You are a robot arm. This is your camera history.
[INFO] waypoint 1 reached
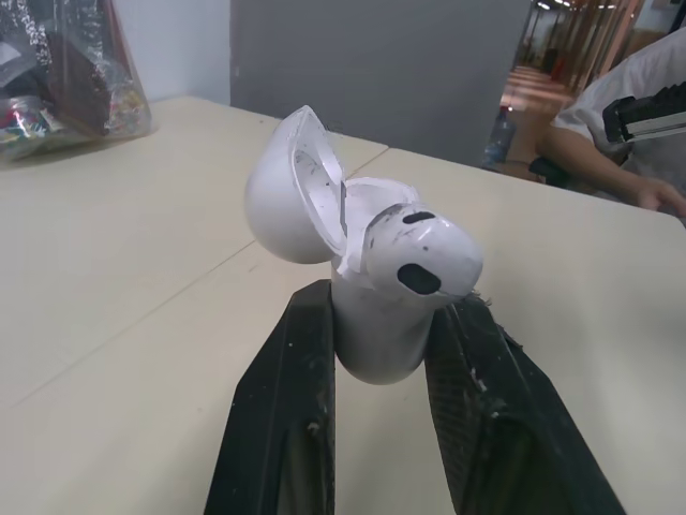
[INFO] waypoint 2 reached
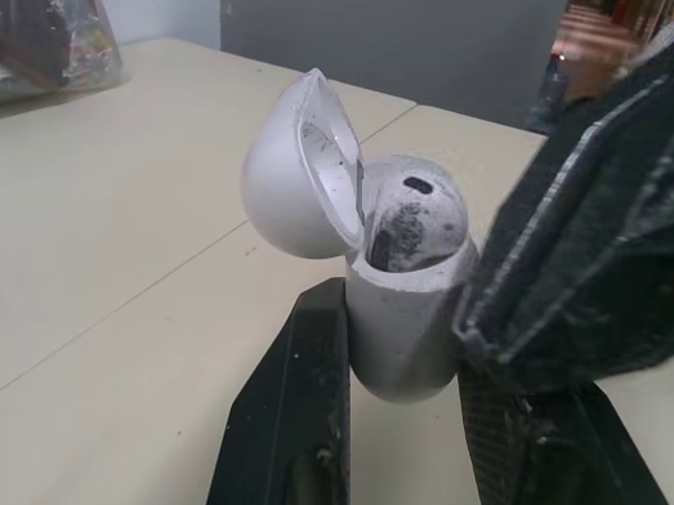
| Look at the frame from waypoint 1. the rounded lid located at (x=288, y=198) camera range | 66 mm. |
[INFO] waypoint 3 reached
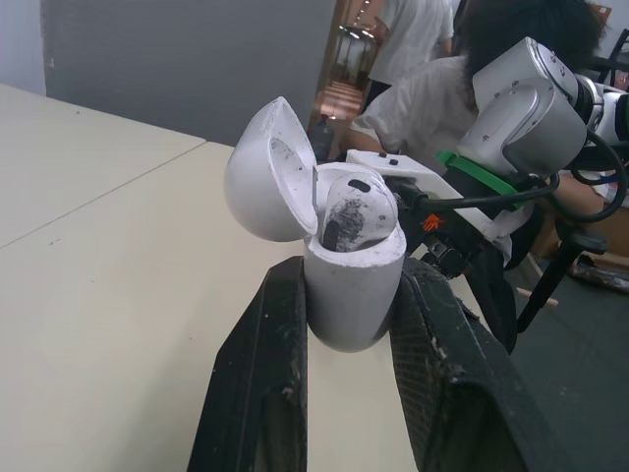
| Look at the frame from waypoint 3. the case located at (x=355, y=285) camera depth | 73 mm. |
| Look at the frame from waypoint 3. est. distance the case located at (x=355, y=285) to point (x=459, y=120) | 897 mm. |
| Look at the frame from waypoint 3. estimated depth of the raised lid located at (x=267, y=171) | 67 mm. |
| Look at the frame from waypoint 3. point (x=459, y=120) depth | 869 mm. |
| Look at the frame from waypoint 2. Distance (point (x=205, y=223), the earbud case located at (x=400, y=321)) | 268 mm. |
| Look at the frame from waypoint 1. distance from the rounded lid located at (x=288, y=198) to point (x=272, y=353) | 24 mm. |
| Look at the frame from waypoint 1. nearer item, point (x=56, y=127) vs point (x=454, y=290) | Point (x=454, y=290). |
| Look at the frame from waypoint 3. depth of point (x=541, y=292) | 900 mm. |
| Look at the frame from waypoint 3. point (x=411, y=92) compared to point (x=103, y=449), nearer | Point (x=103, y=449). |
